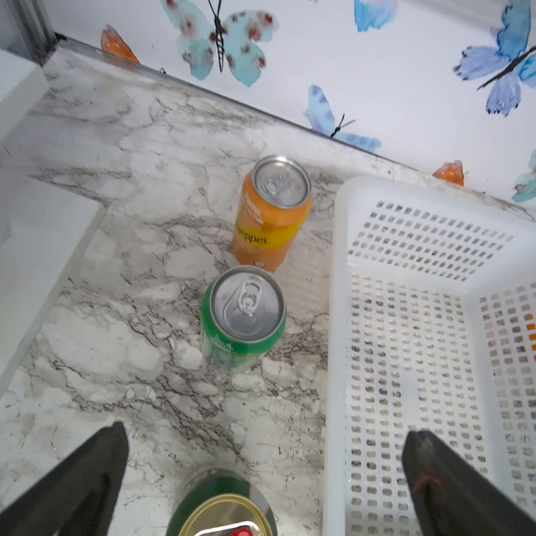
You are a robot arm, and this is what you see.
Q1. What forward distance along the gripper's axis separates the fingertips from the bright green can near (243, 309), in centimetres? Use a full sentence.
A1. In the gripper's forward direction, the gap from the tips to the bright green can near (243, 309) measures 11.5 centimetres.

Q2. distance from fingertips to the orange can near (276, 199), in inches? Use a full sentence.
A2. From the end effector fingertips to the orange can near (276, 199) it is 7.5 inches.

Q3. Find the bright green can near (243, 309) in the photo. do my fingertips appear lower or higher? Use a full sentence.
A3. In the photo, the fingertips appear lower than the bright green can near (243, 309).

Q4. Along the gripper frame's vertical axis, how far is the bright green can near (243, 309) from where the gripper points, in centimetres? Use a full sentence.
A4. For the arm to point straight at the bright green can near (243, 309), its up/down shift in the gripper frame is 2.9 centimetres down.

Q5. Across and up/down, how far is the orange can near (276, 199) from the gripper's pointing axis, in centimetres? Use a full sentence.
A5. The in-plane displacement from the gripper axis to the orange can near (276, 199) amounts to 1.0 centimetres right and 2.5 centimetres up.

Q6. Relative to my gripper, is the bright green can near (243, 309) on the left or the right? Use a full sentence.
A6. To bring the tool in line with the bright green can near (243, 309), nudge it left.

